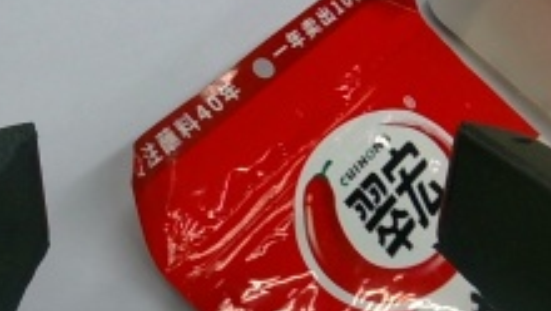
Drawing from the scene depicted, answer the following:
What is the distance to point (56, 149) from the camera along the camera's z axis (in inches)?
7.18

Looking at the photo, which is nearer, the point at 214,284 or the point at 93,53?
the point at 214,284

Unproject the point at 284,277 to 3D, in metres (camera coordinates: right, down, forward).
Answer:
(0.002, 0.038, 0.170)

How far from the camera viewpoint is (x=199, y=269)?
0.532 feet

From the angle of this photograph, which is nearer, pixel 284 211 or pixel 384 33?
pixel 284 211

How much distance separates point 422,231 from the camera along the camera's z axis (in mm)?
196

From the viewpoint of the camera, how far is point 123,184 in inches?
7.19

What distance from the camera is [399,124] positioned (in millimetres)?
214

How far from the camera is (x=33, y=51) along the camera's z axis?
0.667 ft

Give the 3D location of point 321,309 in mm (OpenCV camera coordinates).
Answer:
(14, 48, 169)

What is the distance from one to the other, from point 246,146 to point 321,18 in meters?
0.065

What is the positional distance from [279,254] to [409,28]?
116 mm

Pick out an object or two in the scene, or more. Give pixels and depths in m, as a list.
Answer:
- packet [331, 257]: 0.178 m

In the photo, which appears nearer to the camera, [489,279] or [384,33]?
[489,279]

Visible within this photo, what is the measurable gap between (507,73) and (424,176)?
0.081 meters

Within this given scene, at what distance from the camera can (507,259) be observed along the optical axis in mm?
91

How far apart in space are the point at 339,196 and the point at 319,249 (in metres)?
0.022

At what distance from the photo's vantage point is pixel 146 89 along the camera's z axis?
0.209 meters
